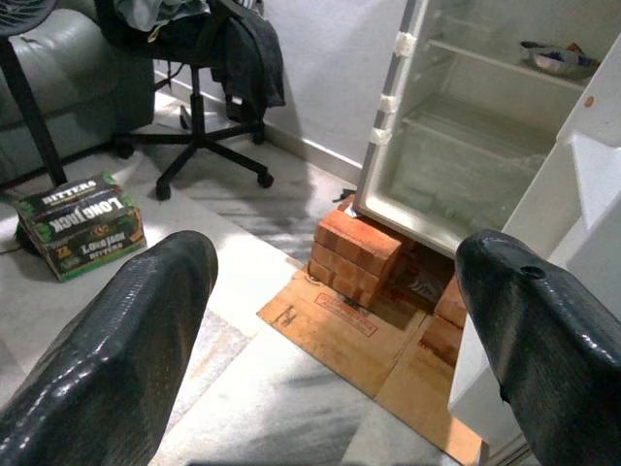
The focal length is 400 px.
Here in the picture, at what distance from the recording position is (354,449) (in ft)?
2.648

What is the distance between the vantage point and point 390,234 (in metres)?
1.019

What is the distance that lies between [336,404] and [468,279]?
2.809ft

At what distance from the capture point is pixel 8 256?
101.8 cm

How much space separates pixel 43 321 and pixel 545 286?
3.577 ft

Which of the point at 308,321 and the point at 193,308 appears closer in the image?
the point at 193,308

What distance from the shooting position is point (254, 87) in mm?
1048

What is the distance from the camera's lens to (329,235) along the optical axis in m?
1.006

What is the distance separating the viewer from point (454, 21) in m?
0.796

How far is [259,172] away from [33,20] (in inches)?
29.04

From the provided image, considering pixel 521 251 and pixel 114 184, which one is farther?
pixel 114 184

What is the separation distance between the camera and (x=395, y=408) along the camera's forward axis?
0.876m

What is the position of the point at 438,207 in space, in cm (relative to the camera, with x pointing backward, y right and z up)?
(-99.8, 31.5, 6.4)

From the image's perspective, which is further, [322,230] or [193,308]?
[322,230]

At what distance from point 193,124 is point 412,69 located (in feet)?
2.773

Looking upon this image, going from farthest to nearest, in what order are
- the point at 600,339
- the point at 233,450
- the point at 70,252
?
the point at 70,252 → the point at 233,450 → the point at 600,339

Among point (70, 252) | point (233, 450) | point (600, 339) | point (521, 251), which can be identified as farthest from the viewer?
point (70, 252)

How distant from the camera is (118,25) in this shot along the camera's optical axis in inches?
37.44

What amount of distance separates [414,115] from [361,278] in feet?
1.416

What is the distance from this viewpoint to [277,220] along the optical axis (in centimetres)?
128.2

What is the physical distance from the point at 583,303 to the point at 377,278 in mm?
935

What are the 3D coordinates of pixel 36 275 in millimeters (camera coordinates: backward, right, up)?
(-989, -711, -109)

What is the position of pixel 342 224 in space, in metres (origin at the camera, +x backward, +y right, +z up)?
(-1.018, 0.071, 0.020)
